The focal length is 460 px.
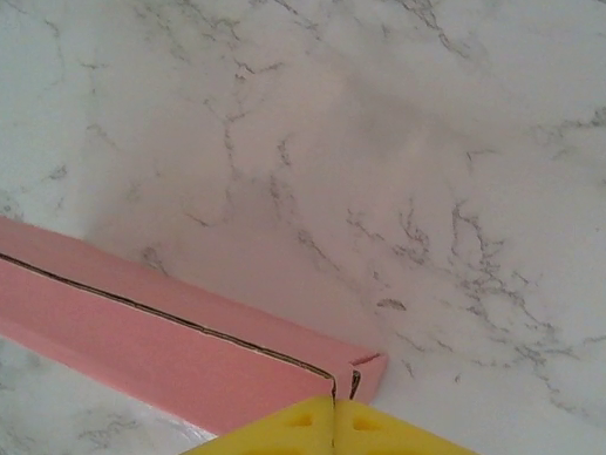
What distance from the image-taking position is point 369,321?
0.781 ft

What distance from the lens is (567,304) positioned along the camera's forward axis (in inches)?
8.34

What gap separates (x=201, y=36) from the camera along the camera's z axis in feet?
0.933

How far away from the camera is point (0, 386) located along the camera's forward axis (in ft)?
0.986

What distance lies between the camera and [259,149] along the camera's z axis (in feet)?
0.872

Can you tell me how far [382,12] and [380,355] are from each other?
0.184 metres

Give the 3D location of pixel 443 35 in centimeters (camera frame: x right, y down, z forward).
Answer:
(7.4, -10.1, 24.2)

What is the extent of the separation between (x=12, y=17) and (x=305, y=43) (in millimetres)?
211

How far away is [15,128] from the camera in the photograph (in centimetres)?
31.7

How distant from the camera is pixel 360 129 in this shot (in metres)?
0.250

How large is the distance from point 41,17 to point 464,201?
299 millimetres

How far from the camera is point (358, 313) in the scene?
0.788ft

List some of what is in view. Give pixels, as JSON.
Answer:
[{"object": "box", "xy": [133, 335]}]

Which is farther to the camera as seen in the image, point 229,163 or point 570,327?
point 229,163

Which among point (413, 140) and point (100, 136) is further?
point (100, 136)

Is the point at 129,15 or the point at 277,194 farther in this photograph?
the point at 129,15

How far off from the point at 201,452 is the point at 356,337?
177 mm

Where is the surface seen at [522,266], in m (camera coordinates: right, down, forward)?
(0.108, 0.019, 0.220)
